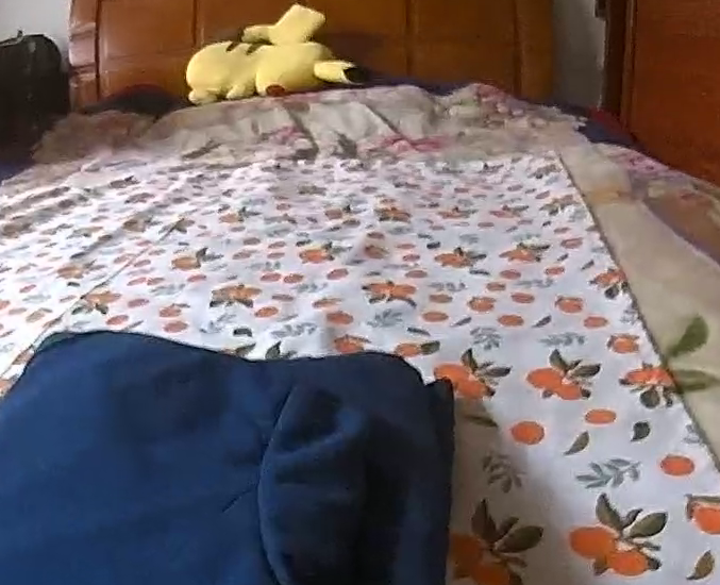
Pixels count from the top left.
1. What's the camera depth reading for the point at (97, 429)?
266 millimeters
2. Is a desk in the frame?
no
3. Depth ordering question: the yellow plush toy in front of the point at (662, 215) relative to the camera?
no
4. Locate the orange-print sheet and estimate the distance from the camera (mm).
(340, 248), 688 millimeters
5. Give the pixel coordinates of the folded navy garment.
(148, 546)
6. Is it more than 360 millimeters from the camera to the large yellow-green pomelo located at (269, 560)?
I can't tell, because I don't see any large yellow-green pomelo.
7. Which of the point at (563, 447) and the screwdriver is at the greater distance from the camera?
This photo doesn't show any screwdriver.
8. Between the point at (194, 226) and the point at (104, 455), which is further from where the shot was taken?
the point at (194, 226)
